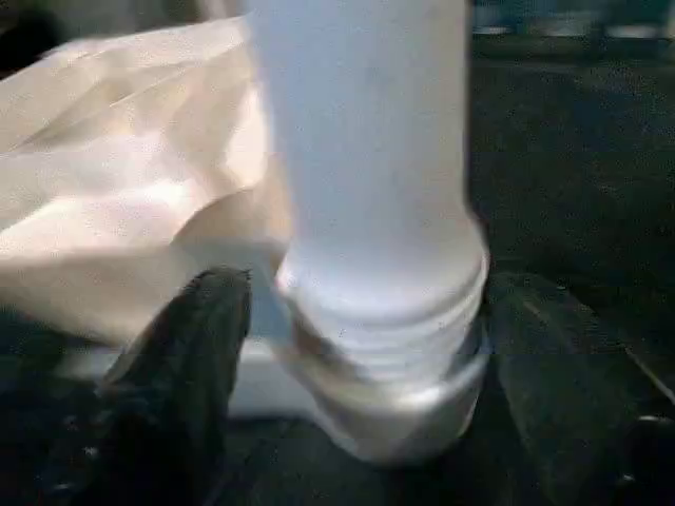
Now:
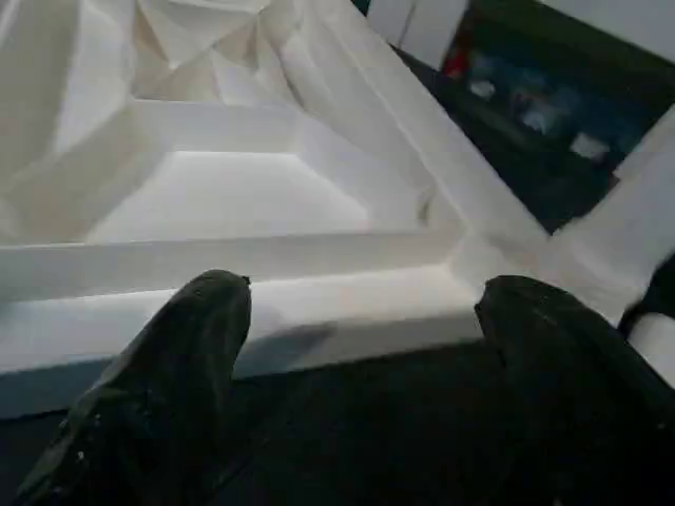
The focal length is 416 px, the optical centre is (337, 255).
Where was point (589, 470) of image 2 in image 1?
on the gripper
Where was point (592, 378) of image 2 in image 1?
on the gripper
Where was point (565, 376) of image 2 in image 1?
on the gripper
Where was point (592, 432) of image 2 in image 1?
on the gripper
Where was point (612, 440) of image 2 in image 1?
on the gripper
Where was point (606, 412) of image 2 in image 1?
on the gripper
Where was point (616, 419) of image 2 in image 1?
on the gripper
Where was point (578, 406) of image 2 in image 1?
on the gripper
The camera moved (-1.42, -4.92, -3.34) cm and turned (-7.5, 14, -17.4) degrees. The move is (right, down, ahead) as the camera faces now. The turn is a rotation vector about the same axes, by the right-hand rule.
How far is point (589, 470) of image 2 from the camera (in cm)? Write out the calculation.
In image 1: it moves with the camera, so can't triangulate
Depth ≈ 6.7 cm
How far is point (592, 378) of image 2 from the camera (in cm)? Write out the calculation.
In image 1: it moves with the camera, so can't triangulate
Depth ≈ 6.9 cm
